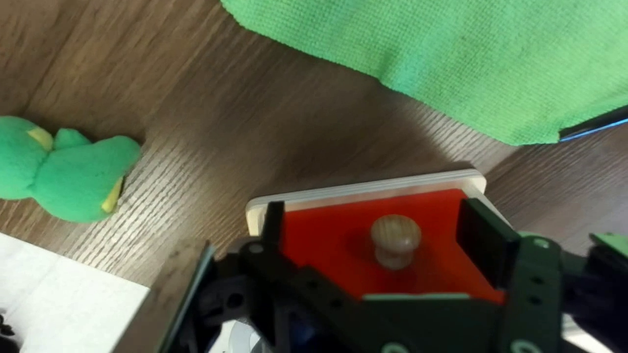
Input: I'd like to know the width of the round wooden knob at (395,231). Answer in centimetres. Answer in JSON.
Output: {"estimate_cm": 2.0}
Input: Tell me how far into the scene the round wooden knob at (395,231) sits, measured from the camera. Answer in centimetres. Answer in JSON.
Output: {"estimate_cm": 16.4}
